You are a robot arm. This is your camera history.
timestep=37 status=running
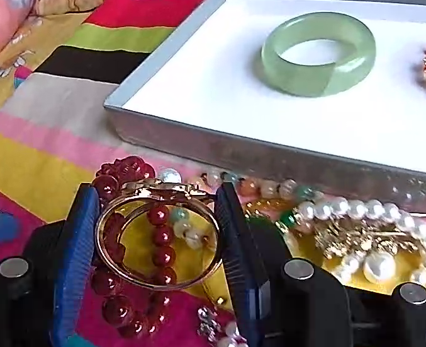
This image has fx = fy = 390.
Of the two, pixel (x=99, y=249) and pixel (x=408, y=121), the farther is pixel (x=408, y=121).
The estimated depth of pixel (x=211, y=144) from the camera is 20.6 centimeters.
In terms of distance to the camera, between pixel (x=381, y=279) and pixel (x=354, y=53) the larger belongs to pixel (x=354, y=53).
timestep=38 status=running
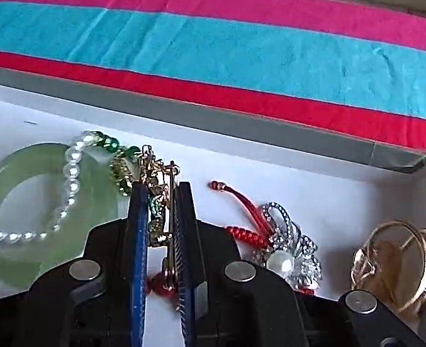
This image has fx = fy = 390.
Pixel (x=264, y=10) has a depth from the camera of 26.9 centimeters.
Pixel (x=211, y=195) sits 19.0 centimeters from the camera.
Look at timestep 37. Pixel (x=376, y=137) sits 19.9 centimeters from the camera.
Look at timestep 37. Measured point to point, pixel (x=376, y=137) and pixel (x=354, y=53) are 5.9 centimeters apart.
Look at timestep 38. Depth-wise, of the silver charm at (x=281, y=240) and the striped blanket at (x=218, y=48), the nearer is the silver charm.
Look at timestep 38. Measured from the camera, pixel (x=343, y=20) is 25.9 centimeters away.
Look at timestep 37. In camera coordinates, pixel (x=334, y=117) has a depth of 21.7 centimeters.
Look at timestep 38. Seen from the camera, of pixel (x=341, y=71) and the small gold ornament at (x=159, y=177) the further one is pixel (x=341, y=71).
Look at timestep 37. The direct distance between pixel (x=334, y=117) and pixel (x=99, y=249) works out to 15.6 centimeters.
